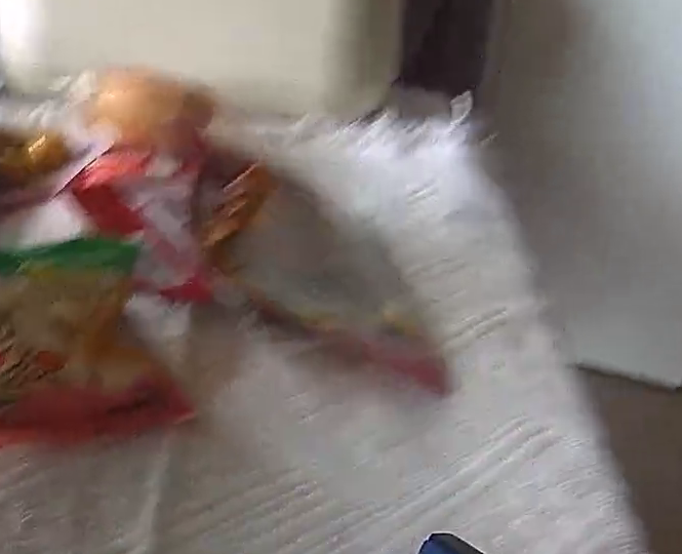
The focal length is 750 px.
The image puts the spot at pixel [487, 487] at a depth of 8 inches.
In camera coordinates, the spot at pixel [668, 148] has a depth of 40 inches.
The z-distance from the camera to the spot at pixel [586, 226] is 43 inches.
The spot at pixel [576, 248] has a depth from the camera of 44 inches.
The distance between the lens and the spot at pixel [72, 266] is 9 inches.
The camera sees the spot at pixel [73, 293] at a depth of 9 inches.
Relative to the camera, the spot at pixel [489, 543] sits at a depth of 8 inches.
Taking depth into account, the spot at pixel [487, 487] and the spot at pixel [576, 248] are 37 inches apart.
